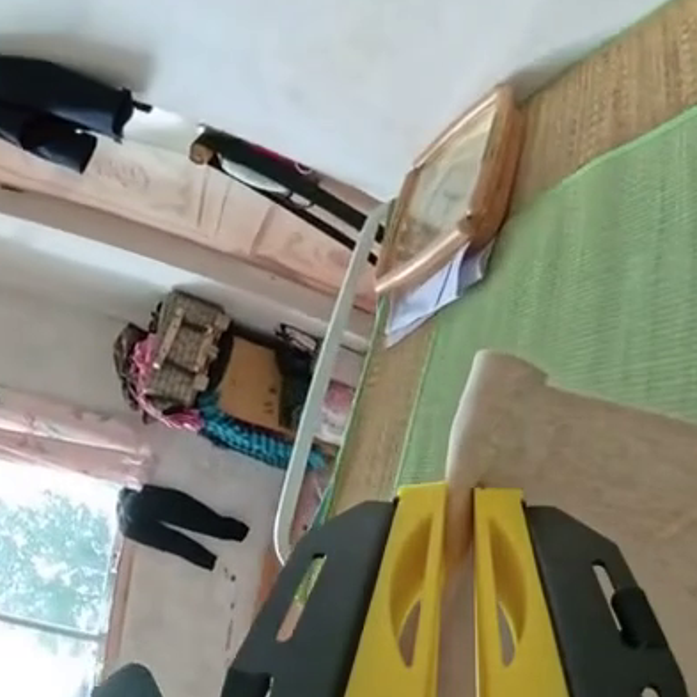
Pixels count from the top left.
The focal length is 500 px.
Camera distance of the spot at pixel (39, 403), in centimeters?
340.3
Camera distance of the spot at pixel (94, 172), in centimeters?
219.1
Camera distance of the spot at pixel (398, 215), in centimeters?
133.9
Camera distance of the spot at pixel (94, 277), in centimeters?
320.4
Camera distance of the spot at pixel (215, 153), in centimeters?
166.9
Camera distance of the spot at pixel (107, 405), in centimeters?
355.8
